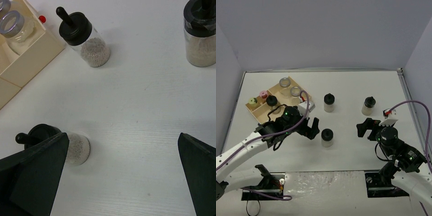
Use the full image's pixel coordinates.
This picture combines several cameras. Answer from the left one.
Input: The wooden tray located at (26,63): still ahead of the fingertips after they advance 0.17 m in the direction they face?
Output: Yes
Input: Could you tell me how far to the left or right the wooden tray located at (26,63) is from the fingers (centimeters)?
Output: My estimate is 24.3 cm to the left.
